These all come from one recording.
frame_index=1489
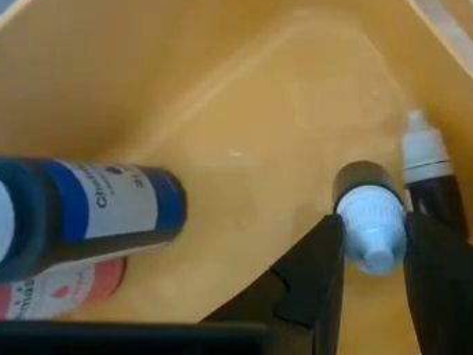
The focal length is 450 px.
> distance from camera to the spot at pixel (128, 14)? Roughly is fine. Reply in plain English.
The spot at pixel (128, 14) sits about 6 inches away.
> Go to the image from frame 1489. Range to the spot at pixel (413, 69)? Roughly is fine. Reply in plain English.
I'd estimate 6 inches.
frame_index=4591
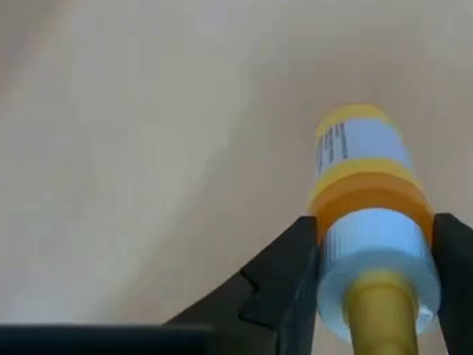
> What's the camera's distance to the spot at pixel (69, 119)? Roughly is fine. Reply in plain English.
I'd say 8 inches.
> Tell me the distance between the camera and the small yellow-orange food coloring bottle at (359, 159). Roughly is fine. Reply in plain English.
About 4 inches from the camera.
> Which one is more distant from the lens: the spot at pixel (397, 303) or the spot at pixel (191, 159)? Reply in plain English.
The spot at pixel (191, 159) is the farther one.
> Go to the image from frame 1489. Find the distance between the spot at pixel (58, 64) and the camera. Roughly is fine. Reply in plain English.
I'd say 6 inches.
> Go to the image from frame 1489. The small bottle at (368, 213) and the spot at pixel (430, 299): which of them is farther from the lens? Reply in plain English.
Farther: the small bottle at (368, 213)
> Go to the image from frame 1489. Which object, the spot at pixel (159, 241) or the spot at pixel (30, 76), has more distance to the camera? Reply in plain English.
The spot at pixel (159, 241) is further.
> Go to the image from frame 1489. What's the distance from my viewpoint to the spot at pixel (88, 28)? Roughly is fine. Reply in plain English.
6 inches or so.
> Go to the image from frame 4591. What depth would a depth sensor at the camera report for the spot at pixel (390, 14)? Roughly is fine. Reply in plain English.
It's roughly 7 inches from the lens.
